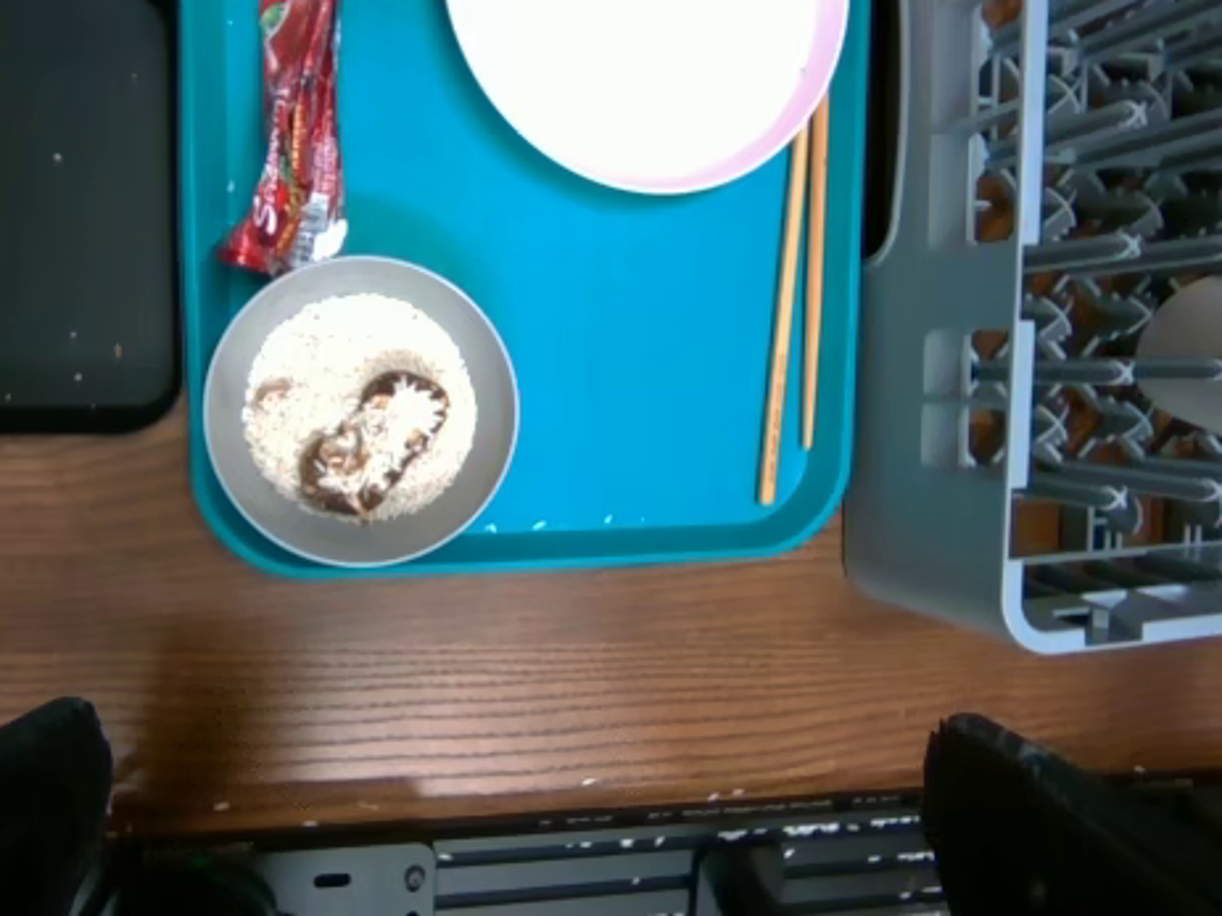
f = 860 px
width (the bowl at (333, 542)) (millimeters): 122
